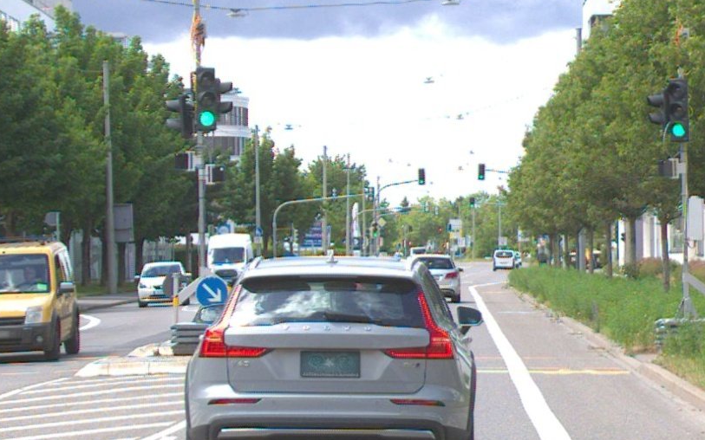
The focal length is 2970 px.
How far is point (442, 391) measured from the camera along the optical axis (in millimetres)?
17953

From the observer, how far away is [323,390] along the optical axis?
17.9 metres

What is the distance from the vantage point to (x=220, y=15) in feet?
142

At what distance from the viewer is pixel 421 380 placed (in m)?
17.9

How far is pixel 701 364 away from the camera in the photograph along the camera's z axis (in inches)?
1381

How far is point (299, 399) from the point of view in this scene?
1790cm

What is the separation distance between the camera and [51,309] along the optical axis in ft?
147
